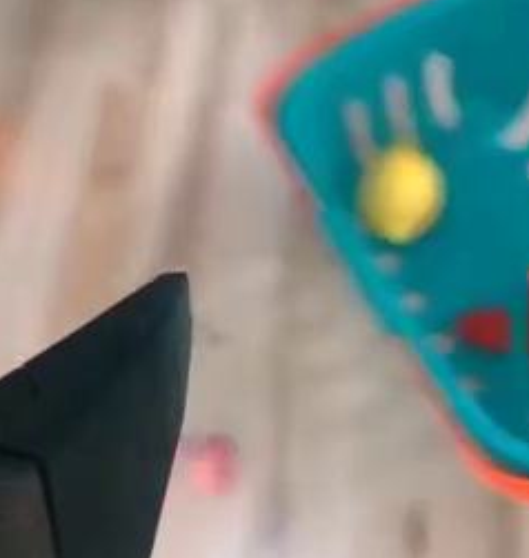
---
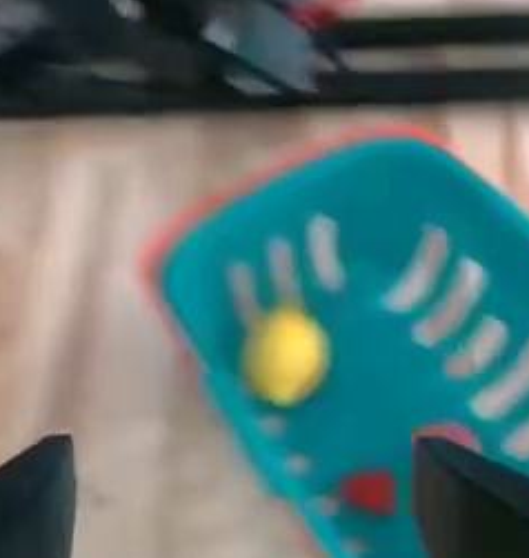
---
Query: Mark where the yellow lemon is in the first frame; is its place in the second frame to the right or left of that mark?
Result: Left
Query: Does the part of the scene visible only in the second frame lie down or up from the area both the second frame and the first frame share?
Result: Up
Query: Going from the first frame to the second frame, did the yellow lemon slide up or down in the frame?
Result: Down
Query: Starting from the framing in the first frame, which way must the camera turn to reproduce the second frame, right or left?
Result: Right
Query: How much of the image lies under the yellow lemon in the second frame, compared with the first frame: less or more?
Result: Less
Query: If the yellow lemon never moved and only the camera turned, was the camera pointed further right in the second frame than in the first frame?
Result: Yes
